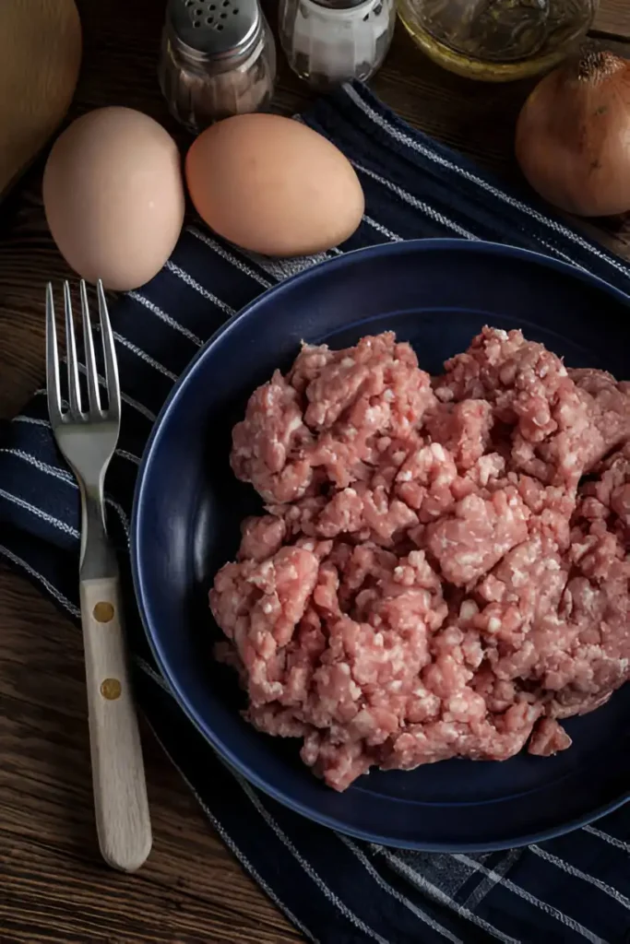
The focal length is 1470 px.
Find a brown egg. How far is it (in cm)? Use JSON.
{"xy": [115, 196], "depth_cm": 47.4}
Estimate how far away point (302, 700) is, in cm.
44.0
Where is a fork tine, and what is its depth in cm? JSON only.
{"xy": [52, 359], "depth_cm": 48.7}
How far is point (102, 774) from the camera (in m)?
0.458
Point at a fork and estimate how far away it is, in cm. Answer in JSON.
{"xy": [99, 583], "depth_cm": 47.1}
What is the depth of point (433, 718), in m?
0.438
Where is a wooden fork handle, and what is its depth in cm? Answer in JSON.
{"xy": [114, 730], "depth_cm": 45.9}
